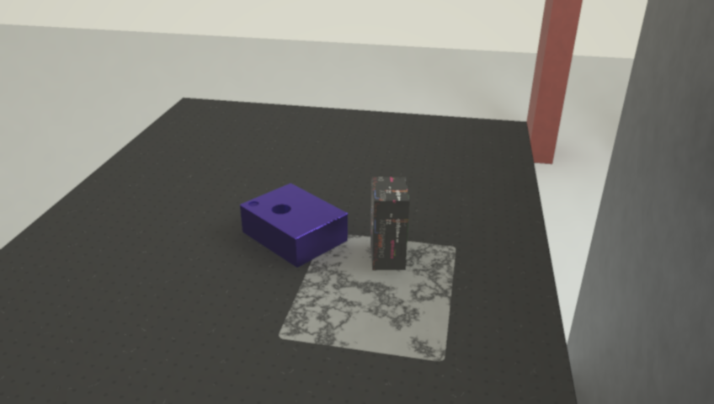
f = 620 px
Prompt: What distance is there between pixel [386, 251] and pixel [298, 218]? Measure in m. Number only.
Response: 0.167

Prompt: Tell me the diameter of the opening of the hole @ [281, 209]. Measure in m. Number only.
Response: 0.035

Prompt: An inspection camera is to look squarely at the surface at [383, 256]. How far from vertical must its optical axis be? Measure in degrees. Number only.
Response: 90

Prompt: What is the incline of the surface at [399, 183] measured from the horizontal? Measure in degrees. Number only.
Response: 0

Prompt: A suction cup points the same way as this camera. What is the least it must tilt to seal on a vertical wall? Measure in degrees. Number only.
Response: 30

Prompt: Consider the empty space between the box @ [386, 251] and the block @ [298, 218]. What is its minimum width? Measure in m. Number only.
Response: 0.042

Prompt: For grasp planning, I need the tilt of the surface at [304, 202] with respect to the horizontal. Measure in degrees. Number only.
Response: 0

